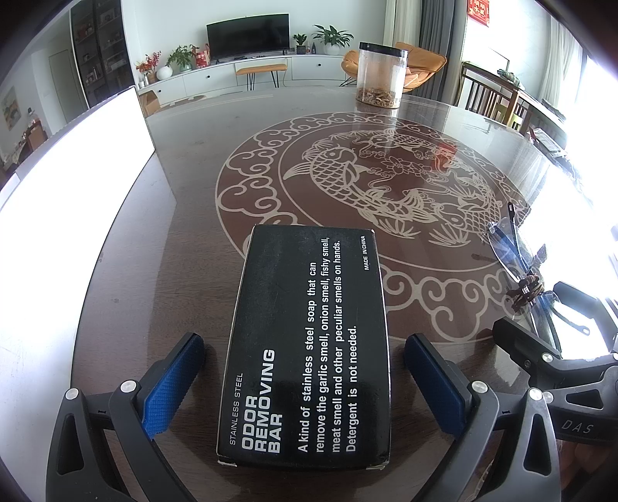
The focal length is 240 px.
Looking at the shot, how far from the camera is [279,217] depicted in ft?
0.549

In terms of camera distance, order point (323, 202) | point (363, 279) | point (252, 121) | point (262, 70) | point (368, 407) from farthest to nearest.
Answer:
1. point (262, 70)
2. point (252, 121)
3. point (323, 202)
4. point (363, 279)
5. point (368, 407)

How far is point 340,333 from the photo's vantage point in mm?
83

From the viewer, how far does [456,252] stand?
0.497 feet

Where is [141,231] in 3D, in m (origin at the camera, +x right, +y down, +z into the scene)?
(-0.135, -0.031, 0.164)

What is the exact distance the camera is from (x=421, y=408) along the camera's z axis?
0.316 feet

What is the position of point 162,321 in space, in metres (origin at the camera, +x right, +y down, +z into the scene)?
(-0.084, 0.032, 0.122)

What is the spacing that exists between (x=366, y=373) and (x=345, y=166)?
188mm

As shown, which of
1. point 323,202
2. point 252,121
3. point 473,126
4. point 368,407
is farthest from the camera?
point 473,126

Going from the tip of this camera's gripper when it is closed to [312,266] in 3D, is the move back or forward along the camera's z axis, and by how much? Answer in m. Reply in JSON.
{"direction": "back", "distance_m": 0.031}

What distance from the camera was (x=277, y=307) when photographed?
0.291ft

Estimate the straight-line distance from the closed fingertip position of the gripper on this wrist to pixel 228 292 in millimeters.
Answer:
48

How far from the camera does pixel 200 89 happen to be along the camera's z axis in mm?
1920

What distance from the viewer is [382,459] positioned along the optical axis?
0.056 metres

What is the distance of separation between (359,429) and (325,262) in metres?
0.067

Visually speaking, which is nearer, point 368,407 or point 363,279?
point 368,407

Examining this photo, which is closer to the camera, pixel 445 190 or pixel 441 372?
pixel 441 372

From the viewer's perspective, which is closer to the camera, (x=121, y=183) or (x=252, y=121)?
(x=121, y=183)

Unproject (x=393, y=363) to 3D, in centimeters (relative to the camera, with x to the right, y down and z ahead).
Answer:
(4.7, 4.9, 11.1)

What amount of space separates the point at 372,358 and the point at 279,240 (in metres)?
0.064

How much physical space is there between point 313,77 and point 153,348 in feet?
9.252

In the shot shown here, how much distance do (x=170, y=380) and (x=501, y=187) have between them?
1.196 feet

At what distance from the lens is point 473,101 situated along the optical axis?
4.736 feet

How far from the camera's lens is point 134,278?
0.139 metres

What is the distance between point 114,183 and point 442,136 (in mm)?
431

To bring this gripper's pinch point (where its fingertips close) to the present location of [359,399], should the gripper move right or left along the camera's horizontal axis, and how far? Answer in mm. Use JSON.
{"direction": "right", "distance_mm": 19}

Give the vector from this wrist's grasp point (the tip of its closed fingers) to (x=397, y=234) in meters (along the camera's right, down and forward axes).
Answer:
(0.067, -0.059, 0.029)
